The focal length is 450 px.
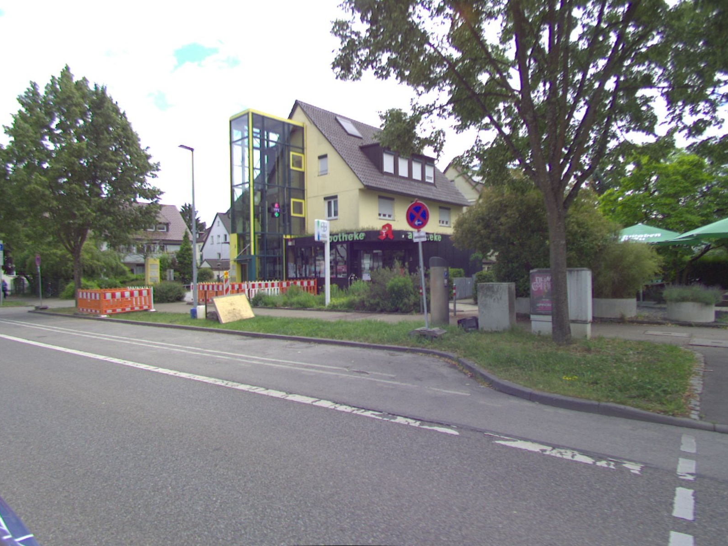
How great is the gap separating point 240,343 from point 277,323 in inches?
90.0

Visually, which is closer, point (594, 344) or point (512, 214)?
point (594, 344)

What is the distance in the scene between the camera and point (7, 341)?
1157 cm

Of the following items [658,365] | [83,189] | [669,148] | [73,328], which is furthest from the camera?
[83,189]

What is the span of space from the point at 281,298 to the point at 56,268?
25.2 meters

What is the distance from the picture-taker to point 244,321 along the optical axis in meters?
14.2

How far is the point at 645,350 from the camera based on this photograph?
8.08 meters

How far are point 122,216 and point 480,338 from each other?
2083cm

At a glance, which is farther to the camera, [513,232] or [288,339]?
[513,232]

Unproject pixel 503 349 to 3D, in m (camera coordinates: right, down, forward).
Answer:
(2.48, 1.33, 8.20)

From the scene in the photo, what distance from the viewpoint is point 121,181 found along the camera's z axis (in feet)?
71.4

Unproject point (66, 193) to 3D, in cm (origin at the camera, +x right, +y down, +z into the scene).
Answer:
(-1439, -375, 2139)

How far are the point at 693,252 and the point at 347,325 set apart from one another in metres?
17.2

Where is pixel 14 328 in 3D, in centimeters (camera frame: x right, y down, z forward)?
(-1182, 184, 1494)

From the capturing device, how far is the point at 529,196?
1240 cm

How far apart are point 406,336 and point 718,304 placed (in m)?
7.57

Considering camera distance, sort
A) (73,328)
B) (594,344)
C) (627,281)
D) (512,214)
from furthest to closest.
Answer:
(73,328) > (512,214) > (627,281) > (594,344)

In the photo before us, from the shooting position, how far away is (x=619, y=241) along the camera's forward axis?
40.2 ft

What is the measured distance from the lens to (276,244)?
88.6ft

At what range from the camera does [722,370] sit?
22.0 feet

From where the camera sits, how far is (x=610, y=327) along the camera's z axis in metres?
11.1

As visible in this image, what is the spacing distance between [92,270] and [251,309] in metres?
29.6
